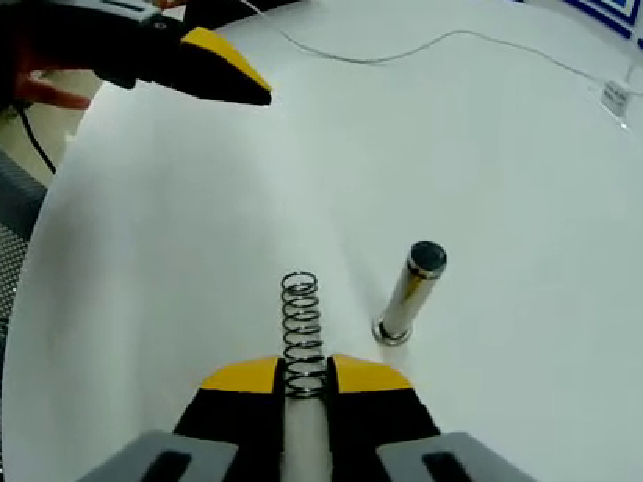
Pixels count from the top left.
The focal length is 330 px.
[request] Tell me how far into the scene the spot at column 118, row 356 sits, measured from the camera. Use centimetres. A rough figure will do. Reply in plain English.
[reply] Approximately 12cm.
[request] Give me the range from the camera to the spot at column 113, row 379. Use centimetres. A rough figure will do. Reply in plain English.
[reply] Roughly 12cm from the viewpoint.
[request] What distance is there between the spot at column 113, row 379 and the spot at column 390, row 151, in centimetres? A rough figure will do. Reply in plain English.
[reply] Around 20cm, point to point.
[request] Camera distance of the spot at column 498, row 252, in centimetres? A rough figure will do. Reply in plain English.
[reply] About 16cm.
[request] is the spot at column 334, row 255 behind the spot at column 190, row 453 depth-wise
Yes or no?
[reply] Yes.
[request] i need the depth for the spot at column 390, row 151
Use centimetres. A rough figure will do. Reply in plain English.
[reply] Roughly 20cm.
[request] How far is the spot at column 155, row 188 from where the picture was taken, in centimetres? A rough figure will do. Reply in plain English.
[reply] It's roughly 18cm from the lens.
